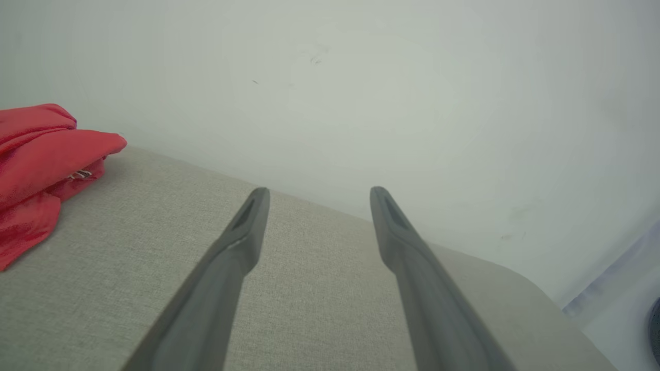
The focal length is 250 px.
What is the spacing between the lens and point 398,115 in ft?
2.025

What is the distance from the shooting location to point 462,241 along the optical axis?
2.596 ft

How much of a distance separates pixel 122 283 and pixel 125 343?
5.8 cm

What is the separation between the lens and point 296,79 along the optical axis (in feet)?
1.863

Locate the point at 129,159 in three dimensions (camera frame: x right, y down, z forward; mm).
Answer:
(-321, -28, 398)

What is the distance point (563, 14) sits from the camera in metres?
0.547

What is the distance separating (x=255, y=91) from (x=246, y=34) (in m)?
0.117

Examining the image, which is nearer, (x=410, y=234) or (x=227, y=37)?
(x=410, y=234)

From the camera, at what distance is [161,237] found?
0.286 m

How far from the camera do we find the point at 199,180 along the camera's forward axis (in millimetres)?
426

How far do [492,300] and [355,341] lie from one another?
326 mm

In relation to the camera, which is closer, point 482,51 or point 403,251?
point 403,251

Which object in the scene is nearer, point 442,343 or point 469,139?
point 442,343

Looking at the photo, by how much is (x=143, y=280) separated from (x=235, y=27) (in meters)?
0.502

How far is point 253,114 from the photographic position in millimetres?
592

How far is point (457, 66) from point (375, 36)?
8.15 inches

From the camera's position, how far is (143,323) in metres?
0.205

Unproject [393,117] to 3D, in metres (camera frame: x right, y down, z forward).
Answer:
(0.161, -0.147, 0.617)

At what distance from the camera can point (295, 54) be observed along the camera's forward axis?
21.57 inches

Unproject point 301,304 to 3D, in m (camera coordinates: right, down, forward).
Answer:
(-0.029, 0.143, 0.283)

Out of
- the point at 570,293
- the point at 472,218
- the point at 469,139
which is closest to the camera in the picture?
the point at 469,139

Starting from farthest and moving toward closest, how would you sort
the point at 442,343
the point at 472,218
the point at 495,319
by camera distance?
the point at 472,218 > the point at 495,319 > the point at 442,343

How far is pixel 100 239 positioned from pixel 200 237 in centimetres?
9.8
